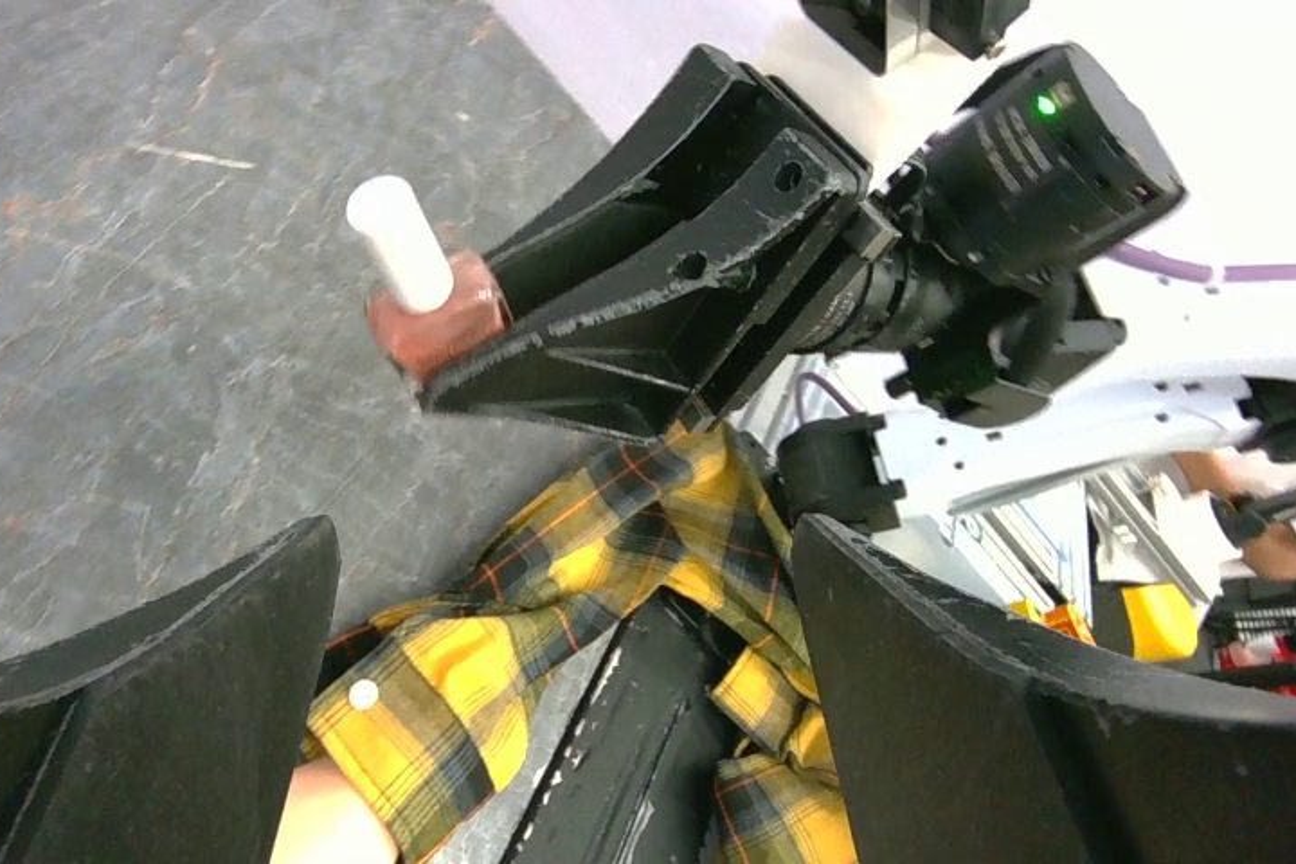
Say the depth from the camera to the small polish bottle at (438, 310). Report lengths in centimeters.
The small polish bottle at (438, 310) sits about 19 cm away.

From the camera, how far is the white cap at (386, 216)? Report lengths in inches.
7 in.

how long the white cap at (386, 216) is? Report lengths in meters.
Best guess, 0.03 m.

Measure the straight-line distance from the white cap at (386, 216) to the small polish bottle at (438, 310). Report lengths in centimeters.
I get 3 cm.

